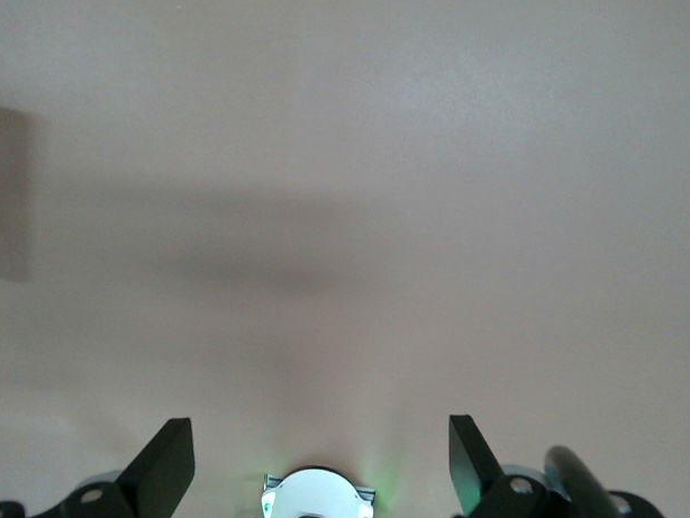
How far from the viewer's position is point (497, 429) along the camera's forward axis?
677 mm

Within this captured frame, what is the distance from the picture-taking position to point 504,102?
1.809 ft

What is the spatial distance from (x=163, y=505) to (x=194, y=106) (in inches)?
21.78

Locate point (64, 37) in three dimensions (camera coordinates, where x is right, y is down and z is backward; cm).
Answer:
(-36.7, -29.0, -57.2)

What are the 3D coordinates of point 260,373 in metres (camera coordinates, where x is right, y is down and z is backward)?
(-0.133, 0.181, -0.683)

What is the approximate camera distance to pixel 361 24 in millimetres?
540

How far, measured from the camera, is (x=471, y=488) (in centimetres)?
12.1

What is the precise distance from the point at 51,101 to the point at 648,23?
77.2 cm

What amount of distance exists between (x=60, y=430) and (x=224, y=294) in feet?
1.329

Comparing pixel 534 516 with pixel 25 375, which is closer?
pixel 534 516

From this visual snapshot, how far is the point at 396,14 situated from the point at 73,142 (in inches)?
18.45

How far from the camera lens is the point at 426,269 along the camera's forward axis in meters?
0.617

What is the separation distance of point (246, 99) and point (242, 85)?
1.7 centimetres

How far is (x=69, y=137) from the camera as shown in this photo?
0.607 meters

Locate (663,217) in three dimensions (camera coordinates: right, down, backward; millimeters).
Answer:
(427, -56, -573)

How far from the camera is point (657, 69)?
1.731 feet

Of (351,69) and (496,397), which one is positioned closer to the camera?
(351,69)

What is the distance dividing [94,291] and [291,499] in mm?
446

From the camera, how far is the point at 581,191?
0.573 metres

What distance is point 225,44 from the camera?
0.559 metres

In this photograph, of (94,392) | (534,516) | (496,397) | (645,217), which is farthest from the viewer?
(94,392)

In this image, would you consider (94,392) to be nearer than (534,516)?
No

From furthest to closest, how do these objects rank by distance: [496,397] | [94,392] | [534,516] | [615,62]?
[94,392] → [496,397] → [615,62] → [534,516]
